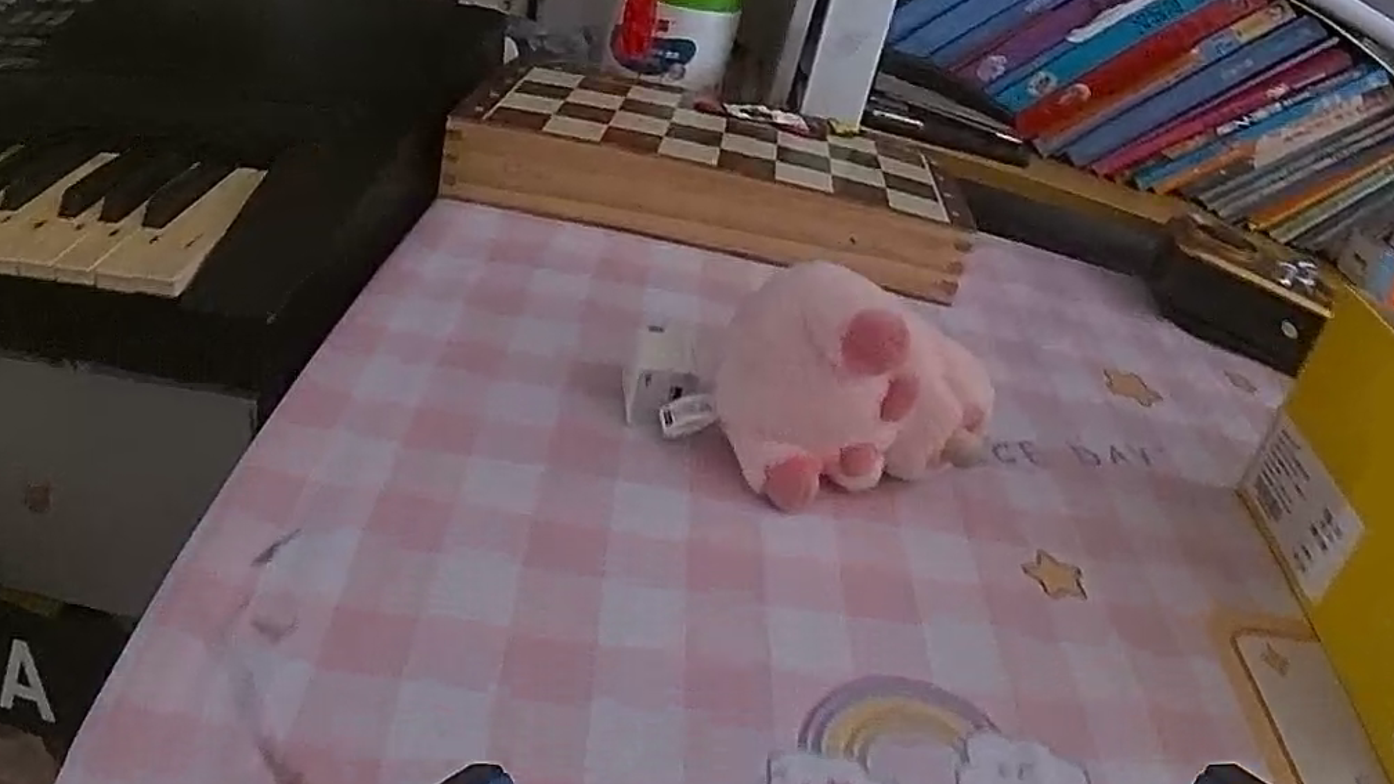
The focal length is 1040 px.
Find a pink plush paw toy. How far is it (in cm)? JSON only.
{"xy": [853, 398], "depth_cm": 34.8}
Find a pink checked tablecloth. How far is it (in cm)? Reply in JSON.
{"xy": [611, 606], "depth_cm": 30.6}
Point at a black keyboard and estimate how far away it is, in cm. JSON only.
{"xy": [58, 177], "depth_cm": 38.3}
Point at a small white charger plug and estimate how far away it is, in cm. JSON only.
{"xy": [663, 385], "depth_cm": 37.6}
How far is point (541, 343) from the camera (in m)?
0.410
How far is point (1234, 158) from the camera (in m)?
0.740
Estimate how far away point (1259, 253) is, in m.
0.632
